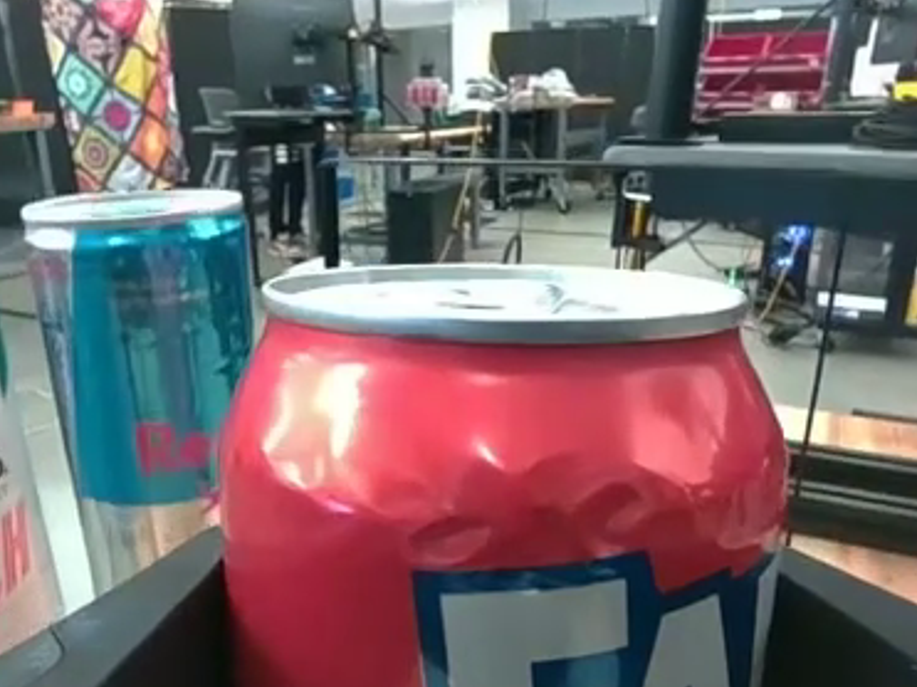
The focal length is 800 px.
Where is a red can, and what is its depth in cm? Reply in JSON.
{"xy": [502, 567], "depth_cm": 6.6}
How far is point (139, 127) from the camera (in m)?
5.392
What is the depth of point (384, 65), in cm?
483.8
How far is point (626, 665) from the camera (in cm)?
7.0
